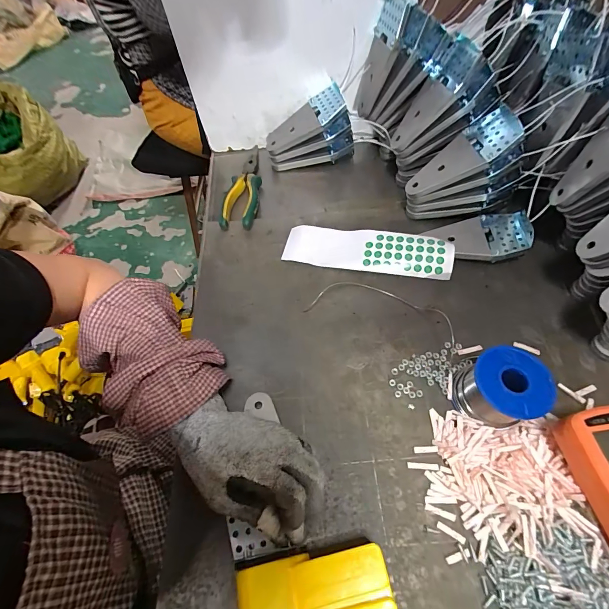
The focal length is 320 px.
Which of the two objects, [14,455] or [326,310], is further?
[326,310]

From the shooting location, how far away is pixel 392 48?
0.406m

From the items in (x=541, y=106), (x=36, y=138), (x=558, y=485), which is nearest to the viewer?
(x=558, y=485)

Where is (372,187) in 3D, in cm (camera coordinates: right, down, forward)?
(10.8, -18.6, 50.8)

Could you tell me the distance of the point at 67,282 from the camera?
0.332 meters

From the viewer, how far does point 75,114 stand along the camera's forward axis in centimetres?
218.3

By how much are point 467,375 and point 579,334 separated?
0.163 metres

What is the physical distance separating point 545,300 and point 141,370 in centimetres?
46.5

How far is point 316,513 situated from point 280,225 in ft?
1.189

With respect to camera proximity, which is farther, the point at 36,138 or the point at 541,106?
the point at 36,138

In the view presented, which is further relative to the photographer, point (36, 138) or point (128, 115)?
point (128, 115)

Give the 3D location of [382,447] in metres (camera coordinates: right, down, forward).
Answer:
(0.078, 0.143, 0.321)

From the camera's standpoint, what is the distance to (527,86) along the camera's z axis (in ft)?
1.288

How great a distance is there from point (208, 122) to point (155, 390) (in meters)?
0.461

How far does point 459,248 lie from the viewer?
1.373 feet

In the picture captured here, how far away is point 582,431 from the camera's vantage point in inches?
10.25

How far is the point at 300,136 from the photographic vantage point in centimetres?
49.6

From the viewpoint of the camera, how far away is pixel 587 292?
0.380m

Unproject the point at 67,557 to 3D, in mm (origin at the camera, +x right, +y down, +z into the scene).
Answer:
(-164, 176, 222)

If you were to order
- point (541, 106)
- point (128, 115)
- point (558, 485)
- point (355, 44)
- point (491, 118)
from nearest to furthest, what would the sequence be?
1. point (558, 485)
2. point (541, 106)
3. point (491, 118)
4. point (355, 44)
5. point (128, 115)

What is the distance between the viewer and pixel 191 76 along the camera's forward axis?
48.9 cm

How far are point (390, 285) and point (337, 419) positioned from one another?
179mm

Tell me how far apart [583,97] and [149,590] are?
0.697 metres
